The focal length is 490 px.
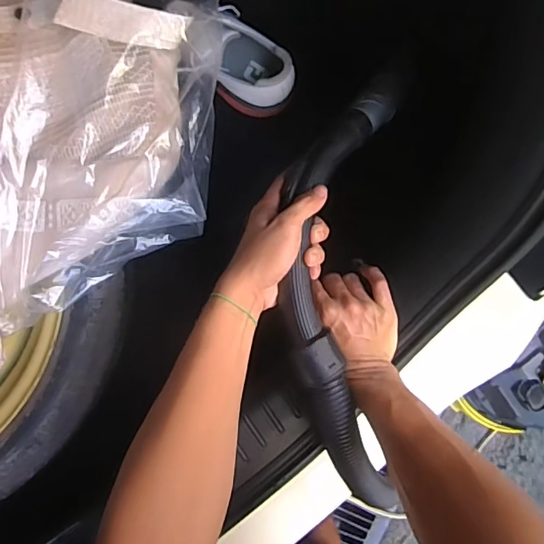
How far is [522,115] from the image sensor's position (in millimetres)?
341

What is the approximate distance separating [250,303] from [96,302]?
0.215 m

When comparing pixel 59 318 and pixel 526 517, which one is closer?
pixel 526 517

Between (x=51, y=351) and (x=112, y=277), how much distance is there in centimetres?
10.9

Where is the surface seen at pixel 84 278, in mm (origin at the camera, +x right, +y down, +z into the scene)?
(-205, 7, 539)

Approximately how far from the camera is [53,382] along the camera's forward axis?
1.832ft

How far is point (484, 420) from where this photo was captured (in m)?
0.967

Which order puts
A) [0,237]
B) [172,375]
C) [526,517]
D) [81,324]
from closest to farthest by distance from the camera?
[526,517], [172,375], [0,237], [81,324]

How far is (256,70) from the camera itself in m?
0.663

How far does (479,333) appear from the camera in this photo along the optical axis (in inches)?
22.29

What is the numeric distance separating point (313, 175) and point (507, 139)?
175mm

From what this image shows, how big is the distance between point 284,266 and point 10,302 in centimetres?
29.0

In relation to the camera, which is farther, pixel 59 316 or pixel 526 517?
pixel 59 316

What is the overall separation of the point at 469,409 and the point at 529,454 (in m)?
0.495

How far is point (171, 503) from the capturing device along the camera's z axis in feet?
1.176

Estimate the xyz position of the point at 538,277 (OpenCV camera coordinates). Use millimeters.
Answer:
(255, 5, 469)

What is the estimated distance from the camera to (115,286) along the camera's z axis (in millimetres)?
573

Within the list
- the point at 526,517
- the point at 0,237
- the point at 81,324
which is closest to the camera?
the point at 526,517

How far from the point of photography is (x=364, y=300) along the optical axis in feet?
1.629

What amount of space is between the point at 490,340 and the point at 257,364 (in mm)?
268

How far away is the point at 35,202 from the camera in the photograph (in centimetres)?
51.3

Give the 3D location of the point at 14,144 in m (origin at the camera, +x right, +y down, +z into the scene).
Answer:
(-0.266, -0.131, 0.506)

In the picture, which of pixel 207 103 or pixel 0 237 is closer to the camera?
pixel 0 237
